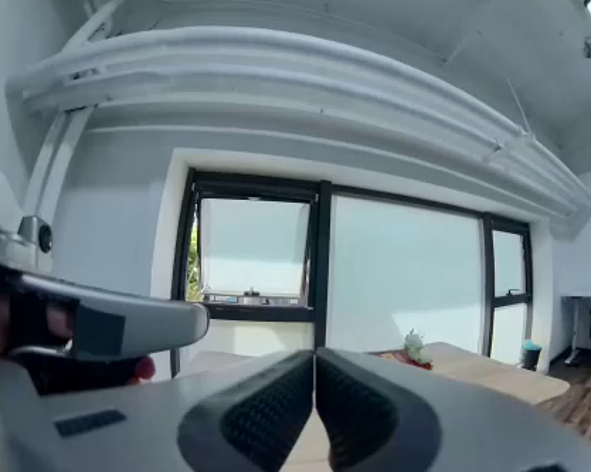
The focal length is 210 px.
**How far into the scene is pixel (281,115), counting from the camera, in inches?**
Along the camera's viewing axis, pixel (281,115) is 45.3 inches out.

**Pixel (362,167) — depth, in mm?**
The camera sees pixel (362,167) at a depth of 1215 millimetres.

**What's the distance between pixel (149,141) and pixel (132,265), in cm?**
The segment joining pixel (149,141) and pixel (132,265) has a length of 71.3 centimetres.

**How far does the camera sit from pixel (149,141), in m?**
In this image, the depth of pixel (149,141) is roughly 1.079 metres.

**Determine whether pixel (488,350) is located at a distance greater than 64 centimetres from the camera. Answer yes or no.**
Yes

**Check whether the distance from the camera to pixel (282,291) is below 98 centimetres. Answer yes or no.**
No

